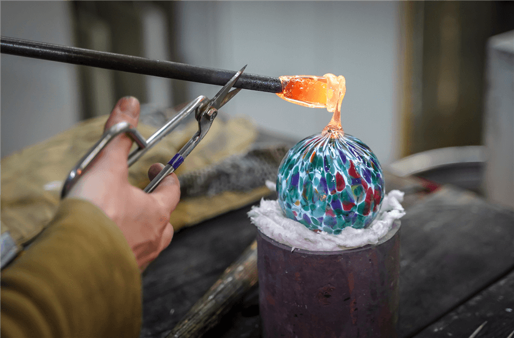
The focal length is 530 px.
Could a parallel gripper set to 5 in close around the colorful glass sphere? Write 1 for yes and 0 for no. 1
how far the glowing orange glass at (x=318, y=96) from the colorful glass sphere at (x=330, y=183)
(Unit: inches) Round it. The Euclidean distance from the glowing orange glass at (x=318, y=96) to the colorful glass sphere at (x=330, y=183) measures 3 in.
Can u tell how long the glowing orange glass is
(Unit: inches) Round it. Based on the photo, the length of the glowing orange glass is estimated at 3 in.
